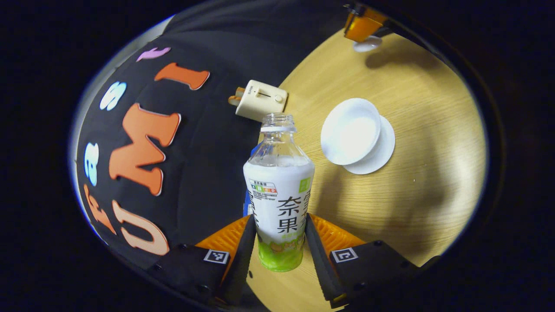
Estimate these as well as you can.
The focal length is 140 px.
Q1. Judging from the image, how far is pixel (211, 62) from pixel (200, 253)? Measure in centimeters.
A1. 93.8

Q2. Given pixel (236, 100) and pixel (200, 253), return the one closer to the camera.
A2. pixel (200, 253)

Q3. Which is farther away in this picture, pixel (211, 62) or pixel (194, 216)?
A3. pixel (211, 62)

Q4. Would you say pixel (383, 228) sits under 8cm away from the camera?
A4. nope

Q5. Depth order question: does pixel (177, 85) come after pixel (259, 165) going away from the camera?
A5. yep

